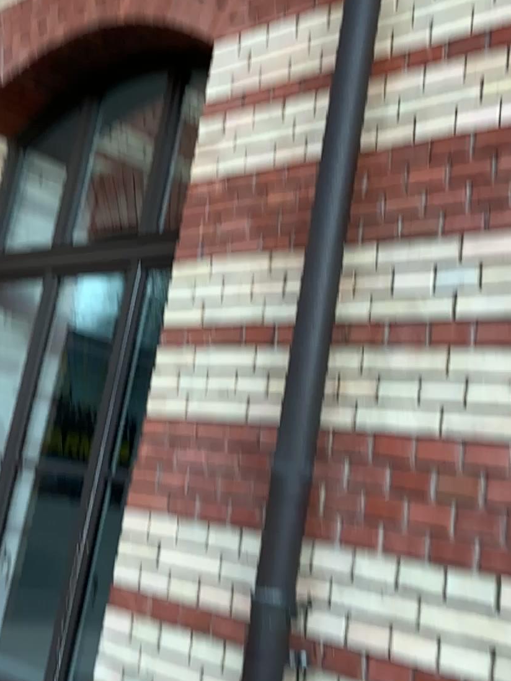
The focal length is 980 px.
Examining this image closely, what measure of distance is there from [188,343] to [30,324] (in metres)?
1.53

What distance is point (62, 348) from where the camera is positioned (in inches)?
166

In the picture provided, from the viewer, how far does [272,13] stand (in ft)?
10.5

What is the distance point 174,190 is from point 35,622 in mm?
1943

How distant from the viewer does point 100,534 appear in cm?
344

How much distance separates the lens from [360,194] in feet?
8.69

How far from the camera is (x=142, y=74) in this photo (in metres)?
4.01

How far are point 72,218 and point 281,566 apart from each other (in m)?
2.39

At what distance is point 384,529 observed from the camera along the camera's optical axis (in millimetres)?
2350

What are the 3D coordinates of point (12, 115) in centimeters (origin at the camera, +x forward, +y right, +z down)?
(450, -112, -103)

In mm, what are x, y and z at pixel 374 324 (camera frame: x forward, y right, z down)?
(2523, 306, -40)

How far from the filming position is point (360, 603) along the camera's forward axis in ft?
7.65

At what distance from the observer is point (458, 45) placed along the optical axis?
258 cm

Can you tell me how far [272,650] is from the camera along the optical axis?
2402 millimetres

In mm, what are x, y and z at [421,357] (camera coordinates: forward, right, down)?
(2402, 405, 41)
